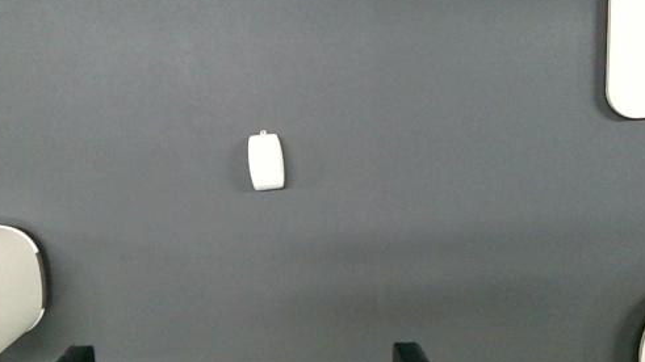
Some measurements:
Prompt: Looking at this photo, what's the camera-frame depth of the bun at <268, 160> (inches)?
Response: approximately 22.2in

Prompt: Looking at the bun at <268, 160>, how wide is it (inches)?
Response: approximately 1.6in

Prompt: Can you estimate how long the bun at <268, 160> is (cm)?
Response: approximately 6.8cm

